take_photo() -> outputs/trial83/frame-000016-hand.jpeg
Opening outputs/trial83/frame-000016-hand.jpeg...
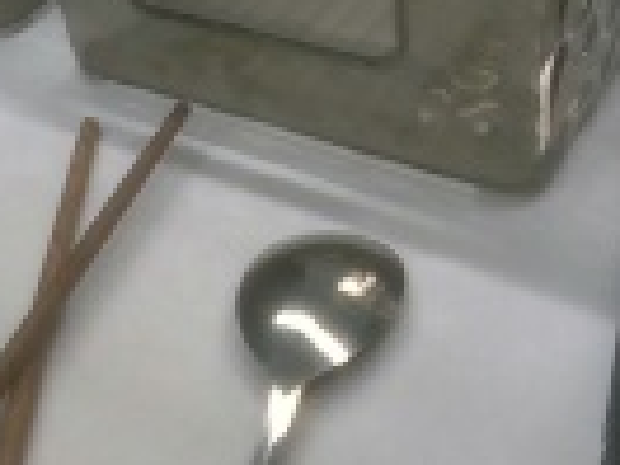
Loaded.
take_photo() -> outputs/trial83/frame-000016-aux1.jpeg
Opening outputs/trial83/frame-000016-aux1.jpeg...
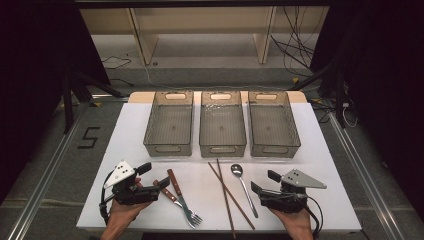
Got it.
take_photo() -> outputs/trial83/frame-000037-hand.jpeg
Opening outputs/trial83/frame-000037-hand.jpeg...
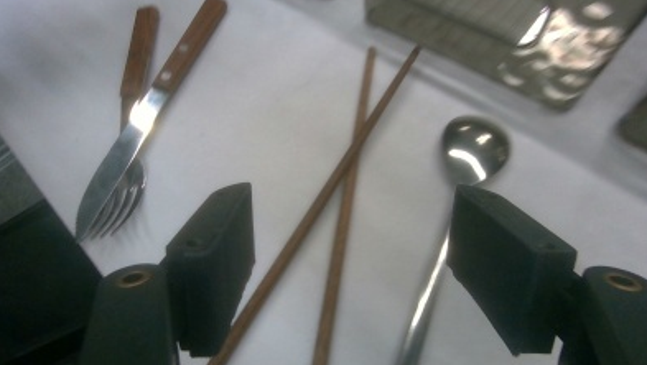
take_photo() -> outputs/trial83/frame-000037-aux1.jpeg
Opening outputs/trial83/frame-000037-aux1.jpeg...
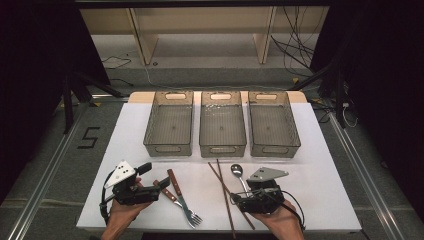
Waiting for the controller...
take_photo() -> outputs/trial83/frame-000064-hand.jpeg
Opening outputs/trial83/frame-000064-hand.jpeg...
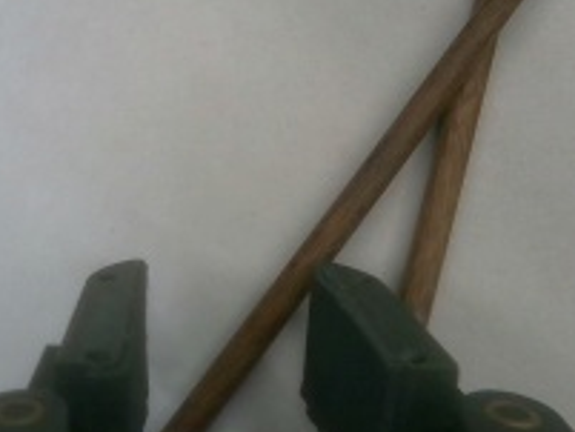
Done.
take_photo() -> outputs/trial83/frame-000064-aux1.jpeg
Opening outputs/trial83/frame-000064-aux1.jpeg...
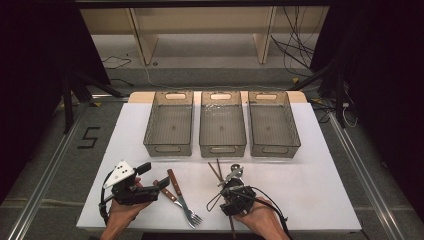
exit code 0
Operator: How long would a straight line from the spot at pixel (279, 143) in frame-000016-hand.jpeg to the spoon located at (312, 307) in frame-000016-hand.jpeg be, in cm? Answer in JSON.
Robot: {"result_cm": 6.2}
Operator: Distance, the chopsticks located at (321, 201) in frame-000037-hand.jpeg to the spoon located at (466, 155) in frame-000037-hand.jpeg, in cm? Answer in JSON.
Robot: {"result_cm": 8.5}
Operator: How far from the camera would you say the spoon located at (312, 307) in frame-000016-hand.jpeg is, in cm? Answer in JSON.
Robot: {"result_cm": 23.6}
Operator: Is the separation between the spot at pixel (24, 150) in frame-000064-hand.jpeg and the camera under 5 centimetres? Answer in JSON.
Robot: {"result": false}
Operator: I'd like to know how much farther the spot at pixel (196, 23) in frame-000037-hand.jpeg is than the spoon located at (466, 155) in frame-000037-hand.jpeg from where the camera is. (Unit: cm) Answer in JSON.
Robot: {"result_cm": 6.1}
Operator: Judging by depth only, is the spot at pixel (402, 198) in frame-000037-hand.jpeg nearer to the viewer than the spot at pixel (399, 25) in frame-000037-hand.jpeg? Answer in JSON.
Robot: {"result": true}
